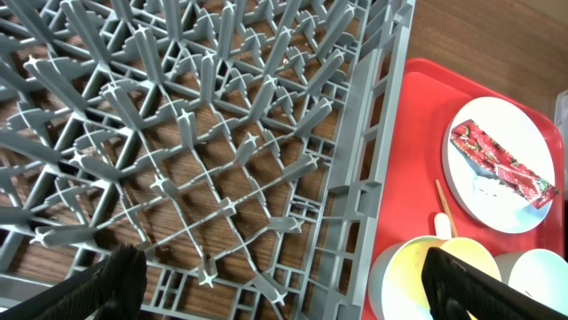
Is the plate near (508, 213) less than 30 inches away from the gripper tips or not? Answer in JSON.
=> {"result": true}
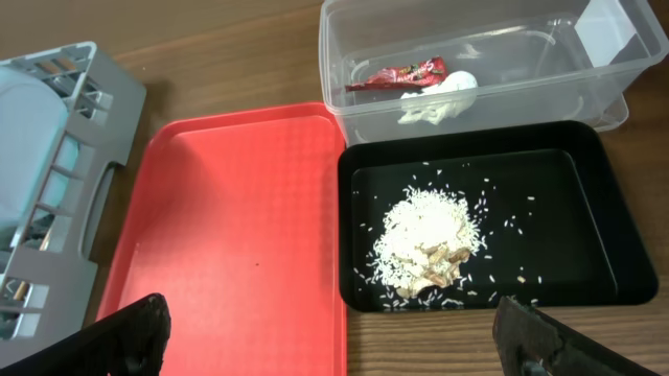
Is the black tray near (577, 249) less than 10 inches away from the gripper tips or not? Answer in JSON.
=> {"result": false}
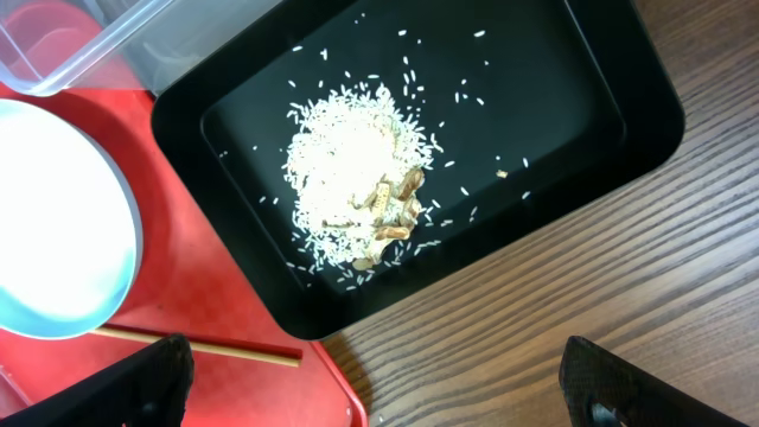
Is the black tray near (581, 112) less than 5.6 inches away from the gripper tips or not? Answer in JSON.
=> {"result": false}
